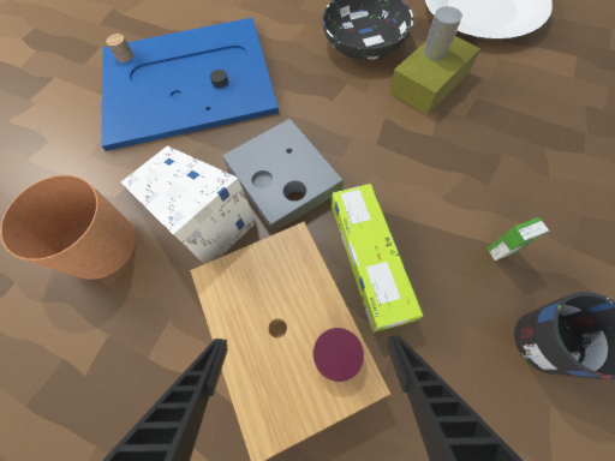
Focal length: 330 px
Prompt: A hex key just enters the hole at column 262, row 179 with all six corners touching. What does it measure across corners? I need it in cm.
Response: 2.2

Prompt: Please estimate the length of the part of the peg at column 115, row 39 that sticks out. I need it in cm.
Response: 2.3

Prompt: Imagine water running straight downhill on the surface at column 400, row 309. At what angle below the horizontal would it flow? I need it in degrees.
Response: 0

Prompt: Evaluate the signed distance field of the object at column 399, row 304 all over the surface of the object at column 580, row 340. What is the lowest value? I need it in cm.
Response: 8.1

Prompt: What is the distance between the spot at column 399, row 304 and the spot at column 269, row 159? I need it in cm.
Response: 19.0

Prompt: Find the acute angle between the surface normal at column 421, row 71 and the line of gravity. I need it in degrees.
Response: 0

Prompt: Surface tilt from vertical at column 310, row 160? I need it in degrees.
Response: 90

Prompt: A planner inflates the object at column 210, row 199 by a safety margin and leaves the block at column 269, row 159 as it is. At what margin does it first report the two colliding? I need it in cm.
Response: 0.8

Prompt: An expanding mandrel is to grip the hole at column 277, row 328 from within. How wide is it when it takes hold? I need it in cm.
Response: 1.5

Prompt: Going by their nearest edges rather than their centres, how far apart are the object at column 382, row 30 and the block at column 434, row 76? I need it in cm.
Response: 2.3

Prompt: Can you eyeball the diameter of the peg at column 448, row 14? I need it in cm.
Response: 2.7

